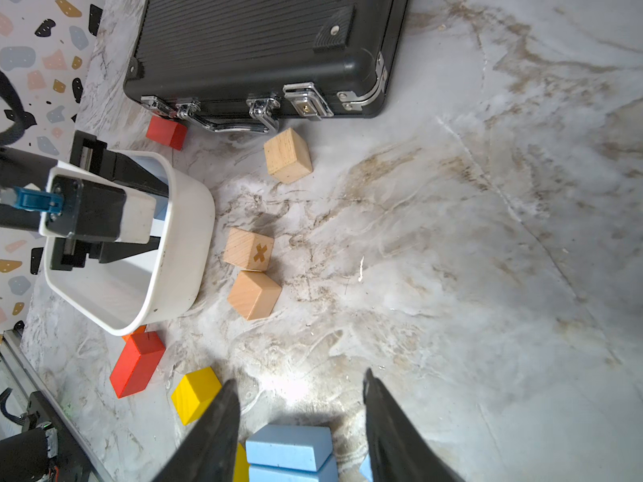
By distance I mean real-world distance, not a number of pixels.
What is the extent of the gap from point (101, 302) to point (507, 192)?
0.388 meters

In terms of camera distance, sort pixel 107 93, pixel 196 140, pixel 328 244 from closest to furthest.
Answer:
pixel 328 244 < pixel 196 140 < pixel 107 93

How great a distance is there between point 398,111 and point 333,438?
241 millimetres

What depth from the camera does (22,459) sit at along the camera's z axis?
330 millimetres

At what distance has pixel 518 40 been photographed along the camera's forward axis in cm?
19.0

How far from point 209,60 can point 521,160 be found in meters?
0.253

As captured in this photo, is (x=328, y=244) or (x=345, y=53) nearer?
(x=345, y=53)

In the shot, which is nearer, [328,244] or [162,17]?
[328,244]

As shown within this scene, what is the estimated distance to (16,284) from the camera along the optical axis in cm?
51.9

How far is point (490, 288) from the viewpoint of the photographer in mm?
178

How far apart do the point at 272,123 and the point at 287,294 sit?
0.477 ft

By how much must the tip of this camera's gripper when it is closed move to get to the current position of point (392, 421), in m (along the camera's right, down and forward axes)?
(0.025, -0.005, -0.021)

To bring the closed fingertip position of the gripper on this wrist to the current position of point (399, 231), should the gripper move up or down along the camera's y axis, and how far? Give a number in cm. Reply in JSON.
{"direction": "up", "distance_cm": 5.7}

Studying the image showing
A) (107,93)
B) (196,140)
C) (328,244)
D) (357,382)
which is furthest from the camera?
(107,93)

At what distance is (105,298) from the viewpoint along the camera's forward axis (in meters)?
0.298

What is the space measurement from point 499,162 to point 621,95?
0.209ft

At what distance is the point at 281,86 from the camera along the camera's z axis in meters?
0.204

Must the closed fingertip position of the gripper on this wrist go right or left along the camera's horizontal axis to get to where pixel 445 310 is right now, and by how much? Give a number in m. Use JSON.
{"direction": "right", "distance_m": 0.088}

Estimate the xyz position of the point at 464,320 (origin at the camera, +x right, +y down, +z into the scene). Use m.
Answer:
(0.091, 0.048, 0.182)

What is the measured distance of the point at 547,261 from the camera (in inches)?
6.64

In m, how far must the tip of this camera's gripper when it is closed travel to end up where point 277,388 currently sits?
0.157

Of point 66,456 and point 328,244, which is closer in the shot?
point 328,244

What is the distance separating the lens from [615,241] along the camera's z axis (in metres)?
0.158

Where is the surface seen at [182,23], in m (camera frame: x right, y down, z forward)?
(-0.139, -0.202, 0.259)

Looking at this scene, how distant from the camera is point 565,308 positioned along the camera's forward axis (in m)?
0.163

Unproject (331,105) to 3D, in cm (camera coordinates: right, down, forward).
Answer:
(0.7, -9.9, 21.2)

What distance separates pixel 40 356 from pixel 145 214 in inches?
20.03
